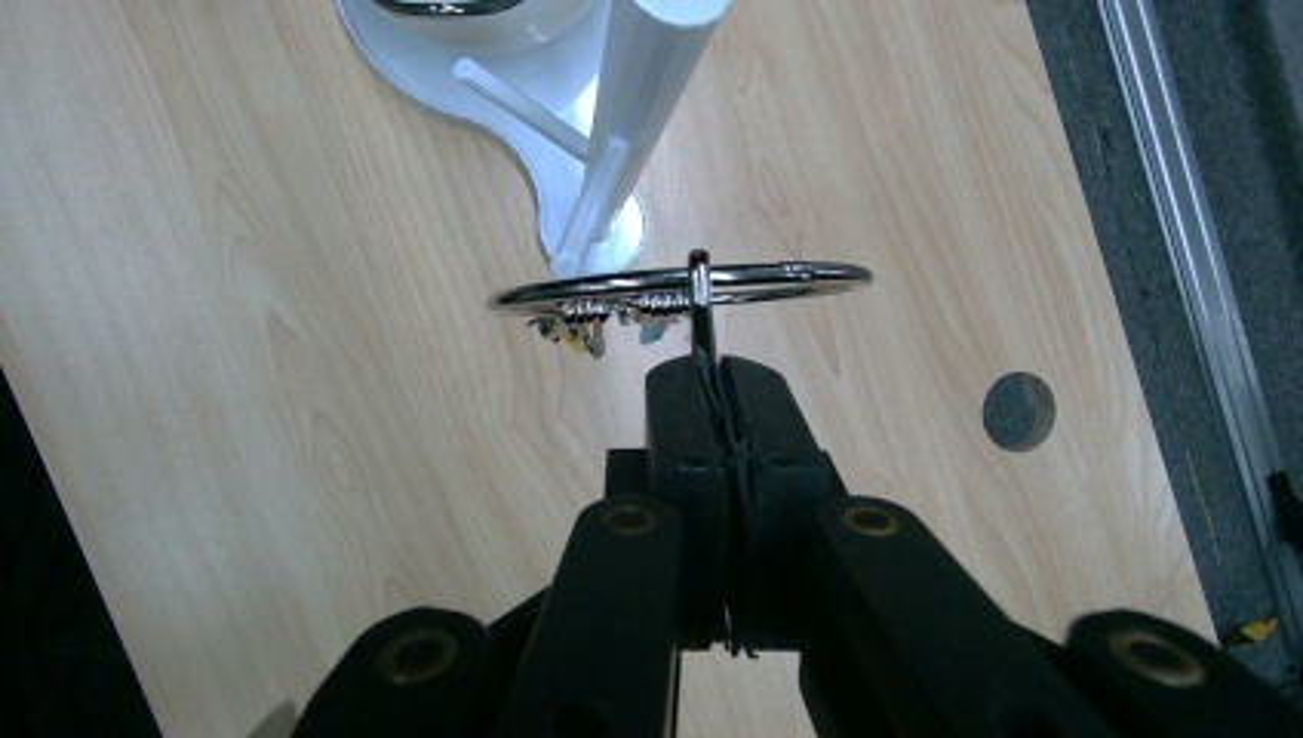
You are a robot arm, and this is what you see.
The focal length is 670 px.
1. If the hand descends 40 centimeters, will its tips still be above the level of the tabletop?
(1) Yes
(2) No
2
